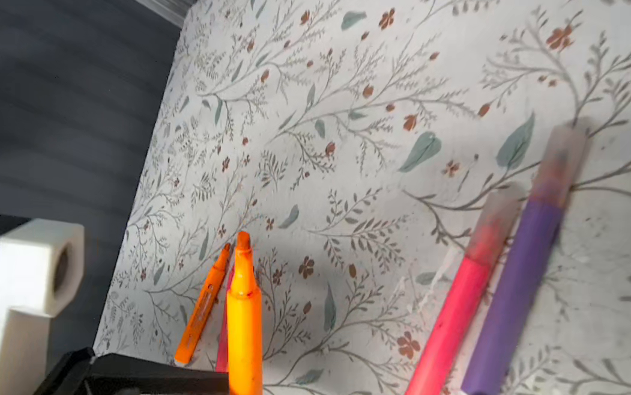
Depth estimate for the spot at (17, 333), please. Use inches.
That's 6.2 in.
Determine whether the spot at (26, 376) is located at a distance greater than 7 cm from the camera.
Yes
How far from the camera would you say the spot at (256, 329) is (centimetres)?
17.8 cm, roughly.
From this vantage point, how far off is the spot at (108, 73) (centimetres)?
The spot at (108, 73) sits about 69.9 cm away.
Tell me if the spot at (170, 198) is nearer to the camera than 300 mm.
No
